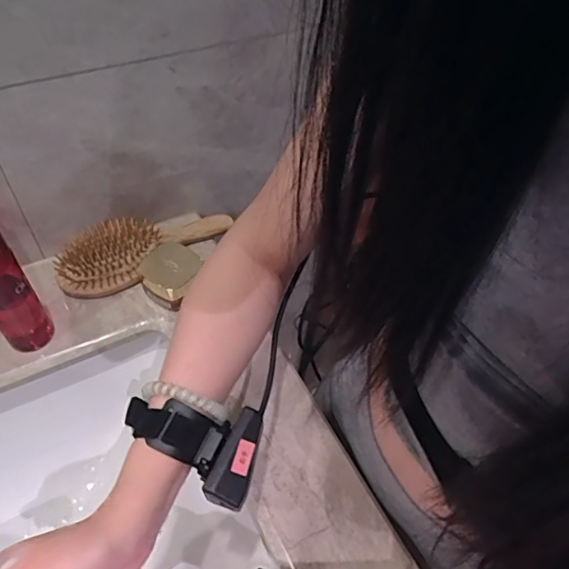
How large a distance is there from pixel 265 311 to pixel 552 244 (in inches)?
9.01

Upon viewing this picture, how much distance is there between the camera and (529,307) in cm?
23.3

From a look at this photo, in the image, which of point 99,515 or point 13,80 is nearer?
point 99,515

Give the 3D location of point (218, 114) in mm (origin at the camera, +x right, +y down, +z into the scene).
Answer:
(-76, -195, 565)

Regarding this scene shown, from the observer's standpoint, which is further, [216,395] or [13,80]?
[13,80]

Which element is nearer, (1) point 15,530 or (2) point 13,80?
(2) point 13,80

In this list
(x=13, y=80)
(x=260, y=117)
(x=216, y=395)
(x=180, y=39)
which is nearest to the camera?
(x=216, y=395)

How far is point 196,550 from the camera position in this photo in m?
0.539

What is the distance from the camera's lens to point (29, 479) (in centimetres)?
57.4

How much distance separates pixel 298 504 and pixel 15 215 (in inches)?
16.51

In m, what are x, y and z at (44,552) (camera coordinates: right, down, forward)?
(-0.150, 0.168, 0.308)

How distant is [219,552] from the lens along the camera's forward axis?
1.721 feet

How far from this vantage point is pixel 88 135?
503 mm

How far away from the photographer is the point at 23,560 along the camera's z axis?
0.302 meters

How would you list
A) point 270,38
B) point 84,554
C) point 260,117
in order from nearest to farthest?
point 84,554 < point 270,38 < point 260,117

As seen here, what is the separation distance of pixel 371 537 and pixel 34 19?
52.4 cm

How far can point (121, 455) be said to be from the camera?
59.2cm

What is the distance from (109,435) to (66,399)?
7.4 centimetres

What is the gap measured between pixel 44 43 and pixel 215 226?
27.7cm

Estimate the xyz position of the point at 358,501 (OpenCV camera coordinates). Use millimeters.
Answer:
(68, 199, 452)

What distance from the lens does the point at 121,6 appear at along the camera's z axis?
0.429 metres

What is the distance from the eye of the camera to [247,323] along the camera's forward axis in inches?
15.03

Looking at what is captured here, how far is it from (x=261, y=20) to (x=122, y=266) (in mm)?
306
